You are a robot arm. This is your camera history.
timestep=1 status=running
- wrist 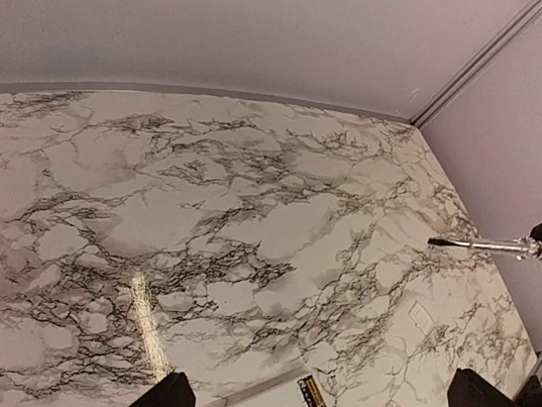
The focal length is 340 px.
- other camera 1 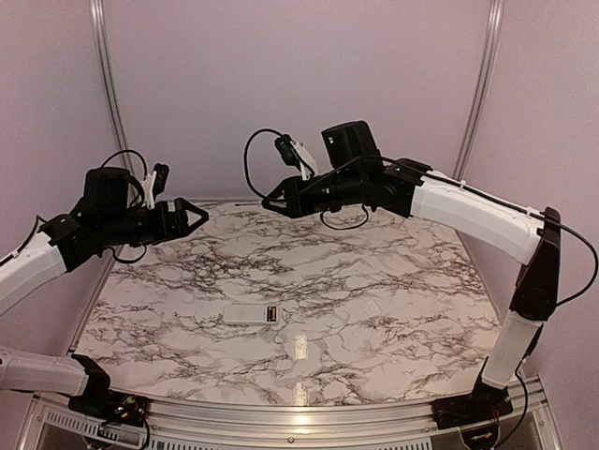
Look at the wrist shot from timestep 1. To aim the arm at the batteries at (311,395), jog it 0.8 cm left and 23.8 cm down.
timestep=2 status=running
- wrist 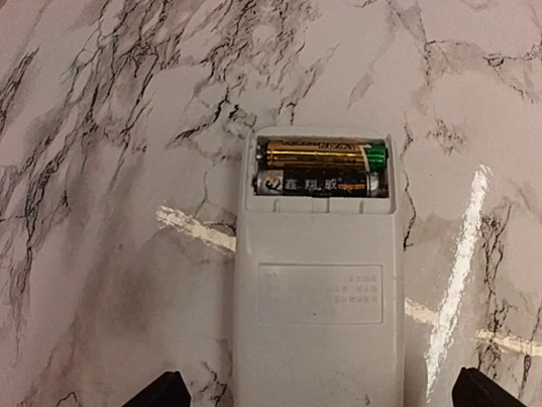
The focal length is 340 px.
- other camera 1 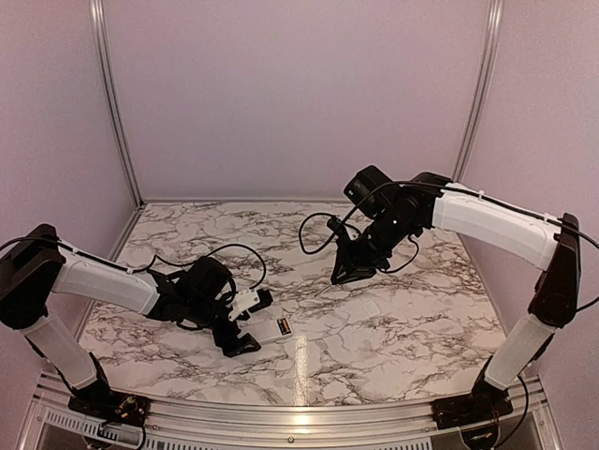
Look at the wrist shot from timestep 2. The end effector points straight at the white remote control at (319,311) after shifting 0.0 cm left and 1.9 cm up.
